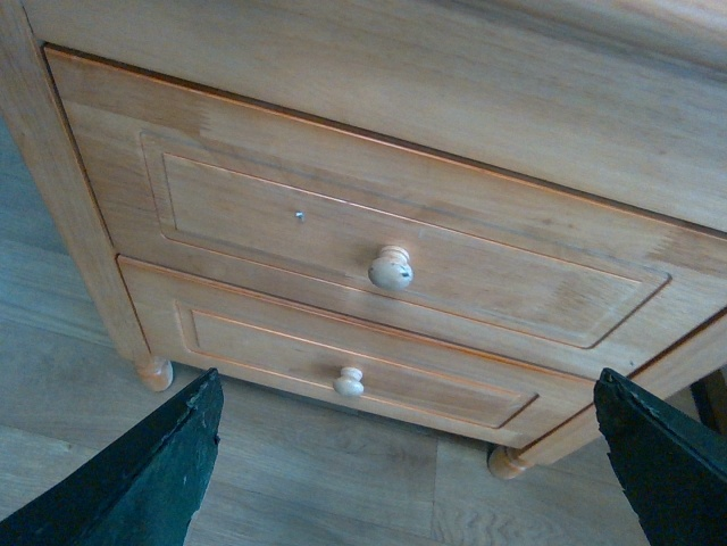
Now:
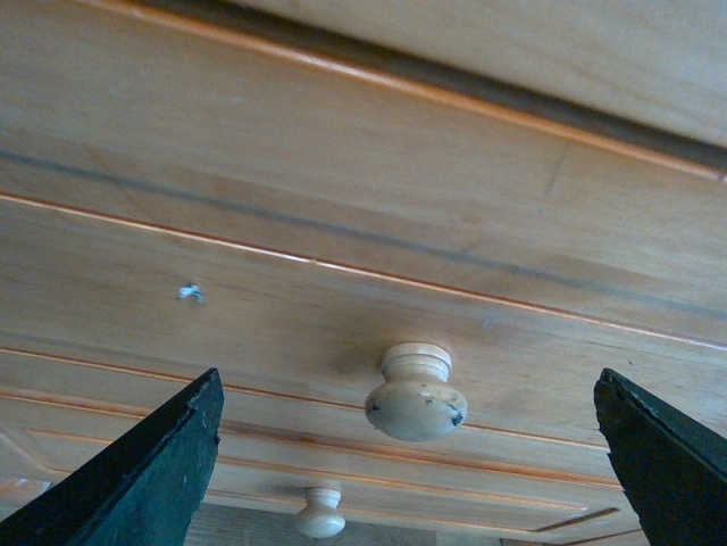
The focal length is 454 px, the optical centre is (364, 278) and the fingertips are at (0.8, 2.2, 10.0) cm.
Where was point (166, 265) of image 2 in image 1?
[291, 203]
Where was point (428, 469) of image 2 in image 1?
[412, 346]
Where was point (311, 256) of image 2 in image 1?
[347, 200]
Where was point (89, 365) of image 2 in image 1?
[241, 260]
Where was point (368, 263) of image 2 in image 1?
[369, 203]
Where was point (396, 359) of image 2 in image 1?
[383, 252]
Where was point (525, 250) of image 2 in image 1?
[426, 198]
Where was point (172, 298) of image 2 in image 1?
[290, 219]
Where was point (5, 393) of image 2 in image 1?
[193, 278]
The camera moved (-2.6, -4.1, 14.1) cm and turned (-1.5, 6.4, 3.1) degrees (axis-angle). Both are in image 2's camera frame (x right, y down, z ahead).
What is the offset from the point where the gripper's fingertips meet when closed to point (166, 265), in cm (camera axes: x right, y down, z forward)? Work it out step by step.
Same point in image 1: (291, 203)
Lens distortion: small
Without the rotation = (291, 203) rotated by (1.5, -6.4, -3.1) degrees = (233, 194)
Parallax in y = 194 - 265 = -71 px
Pixels from centre = 194 - 278 = -84 px
Depth = (focal length * move down - pixels from centre * move ahead) / parallax = (454 * (-4.1) - (-84) * 14.1) / (-71) = (-1861.4 - (-1184.4)) / (-71) = -677 / (-71) = 9.5 cm
Right of the camera = (x - centre x) * depth / focal length = (166 - 364) * 9.5 / 454 = -4.1 cm
Down from the camera = (y - centre y) * depth / focal length = (265 - 278) * 9.5 / 454 = -0.3 cm
Offset = (right, down, depth) - fingertips = (-4.1, -0.3, 9.5) - (0.8, 2.2, 10.0) = (-4.9, -2.5, -0.5) cm
Is that point where the fingertips would close? no
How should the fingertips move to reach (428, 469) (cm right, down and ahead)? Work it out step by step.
Same point in image 1: (412, 346)
Lens distortion: small
Without the rotation = (412, 346) rotated by (1.5, -6.4, -3.1) degrees = (364, 332)
Parallax in y = 332 - 469 = -137 px
Pixels from centre = 332 - 278 = 54 px
Depth = (focal length * move down - pixels from centre * move ahead) / parallax = (454 * (-4.1) - 54 * 14.1) / (-137) = (-1861.4 - 761.4) / (-137) = -2622.8 / (-137) = 19.1 cm
Right of the camera = (x - centre x) * depth / focal length = (428 - 364) * 19.1 / 454 = 2.7 cm
Down from the camera = (y - centre y) * depth / focal length = (469 - 278) * 19.1 / 454 = 8.0 cm
Offset = (right, down, depth) - fingertips = (2.7, 8.0, 19.1) - (0.8, 2.2, 10.0) = (1.9, 5.8, 9.1) cm
Is that point where the fingertips would close? no
